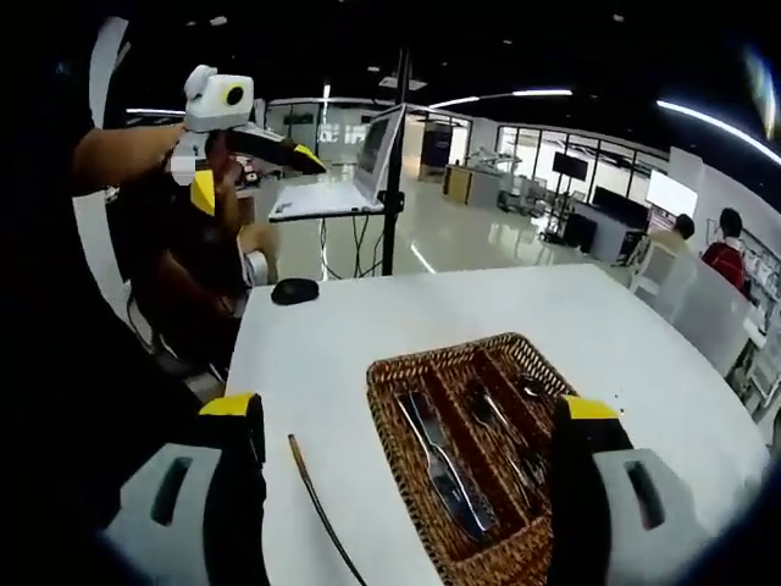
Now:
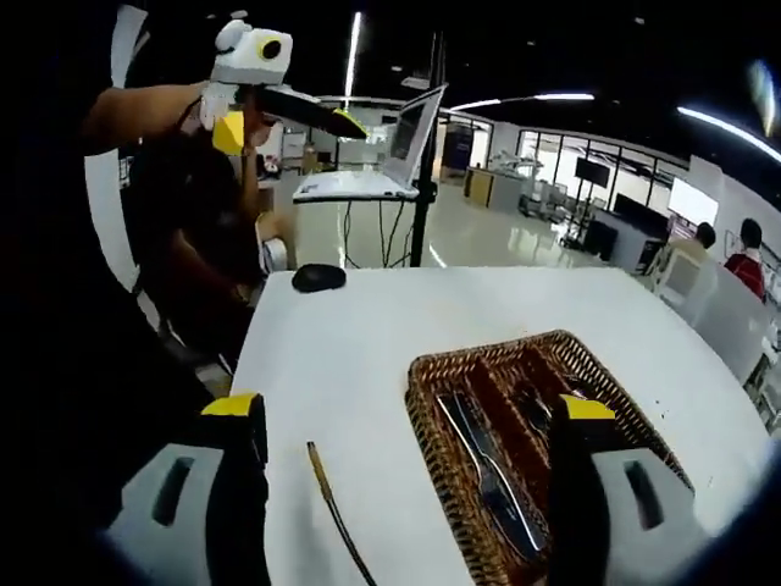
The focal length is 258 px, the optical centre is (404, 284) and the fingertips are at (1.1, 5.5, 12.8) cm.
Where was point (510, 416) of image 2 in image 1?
[453, 411]
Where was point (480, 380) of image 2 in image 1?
[431, 380]
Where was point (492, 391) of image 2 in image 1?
[440, 389]
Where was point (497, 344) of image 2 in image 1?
[446, 348]
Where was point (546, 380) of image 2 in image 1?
[493, 378]
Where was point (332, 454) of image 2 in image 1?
[309, 443]
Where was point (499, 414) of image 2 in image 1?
[447, 409]
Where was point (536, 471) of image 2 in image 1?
[478, 460]
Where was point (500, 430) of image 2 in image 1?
[449, 423]
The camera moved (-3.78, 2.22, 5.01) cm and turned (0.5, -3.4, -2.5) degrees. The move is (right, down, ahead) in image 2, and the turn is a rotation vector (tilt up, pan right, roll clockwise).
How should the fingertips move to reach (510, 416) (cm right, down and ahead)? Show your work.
Same point in image 1: (453, 411)
Lens distortion: too large to triangulate
Depth by eye ≈ 21.6 cm
Right of the camera ≈ 10.5 cm
Down from the camera ≈ 13.1 cm
From the fingertips = (right, down, depth) - fingertips = (10.5, 13.1, 21.6) - (1.1, 5.5, 12.8) = (9.4, 7.6, 8.8) cm
Would closing now pinch that exact spot? no
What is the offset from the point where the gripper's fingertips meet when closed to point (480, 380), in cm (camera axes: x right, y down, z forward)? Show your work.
Same point in image 1: (431, 380)
Lens distortion: too large to triangulate
Depth by eye ≈ 27.2 cm
Right of the camera ≈ 8.6 cm
Down from the camera ≈ 11.0 cm
From the fingertips = (right, down, depth) - fingertips = (8.6, 11.0, 27.2) - (1.1, 5.5, 12.8) = (7.5, 5.5, 14.4) cm
Would closing now pinch that exact spot? no
